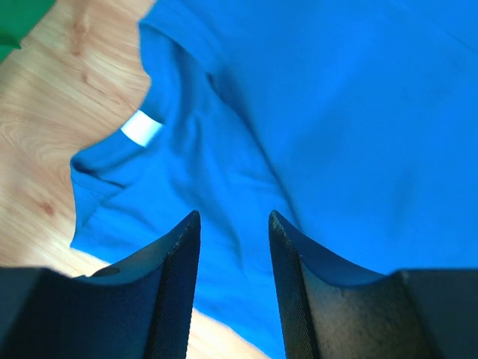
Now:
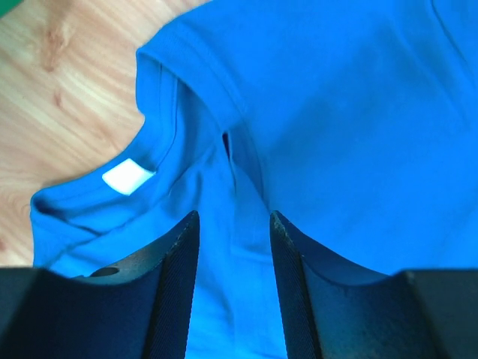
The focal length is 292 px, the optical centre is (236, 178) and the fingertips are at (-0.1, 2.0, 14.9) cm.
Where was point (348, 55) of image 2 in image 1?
out of view
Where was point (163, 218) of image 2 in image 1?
[172, 161]
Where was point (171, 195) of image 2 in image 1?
[177, 140]
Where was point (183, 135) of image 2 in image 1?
[181, 87]
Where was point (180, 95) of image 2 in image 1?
[175, 53]
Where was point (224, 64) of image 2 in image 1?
[203, 23]
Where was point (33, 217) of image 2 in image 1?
[73, 178]
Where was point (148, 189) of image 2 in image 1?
[159, 139]
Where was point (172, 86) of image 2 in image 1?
[169, 48]
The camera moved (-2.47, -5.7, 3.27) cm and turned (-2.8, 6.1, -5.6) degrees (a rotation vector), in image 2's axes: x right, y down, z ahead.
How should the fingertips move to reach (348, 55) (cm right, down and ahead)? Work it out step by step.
Same point in image 1: out of view, so can't triangulate
Depth ≈ 14.9 cm
Right of the camera = (x − centre x) × depth / focal length = (348 − 236) × 14.9 / 292 = 5.7 cm
Down from the camera = (y − centre y) × depth / focal length = (55 − 178) × 14.9 / 292 = -6.3 cm
Offset = (right, down, depth) − fingertips = (5.7, -6.3, 14.9) − (-0.1, 2.0, 14.9) = (5.8, -8.3, 0.0) cm
Is that point where the fingertips would close? no
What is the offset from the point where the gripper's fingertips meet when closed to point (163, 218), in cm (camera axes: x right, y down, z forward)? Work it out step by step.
Same point in image 1: (172, 161)
Lens distortion: small
Without the rotation = (172, 161) rotated by (2.8, -6.1, 5.6) degrees = (141, 138)
Parallax in y = 138 − 218 = -80 px
Pixels from centre = 138 − 178 = -40 px
Depth = (focal length × move down − pixels from centre × move ahead) / parallax = (292 × (-5.7) − (-40) × 3.27) / (-80) = (-1664.4 − (-130.8)) / (-80) = -1533.6 / (-80) = 19.2 cm
Right of the camera = (x − centre x) × depth / focal length = (163 − 236) × 19.2 / 292 = -4.8 cm
Down from the camera = (y − centre y) × depth / focal length = (218 − 178) × 19.2 / 292 = 2.6 cm
Offset = (right, down, depth) − fingertips = (-4.8, 2.6, 19.2) − (-0.1, 2.0, 14.9) = (-4.7, 0.6, 4.3) cm
Is that point where the fingertips would close? no
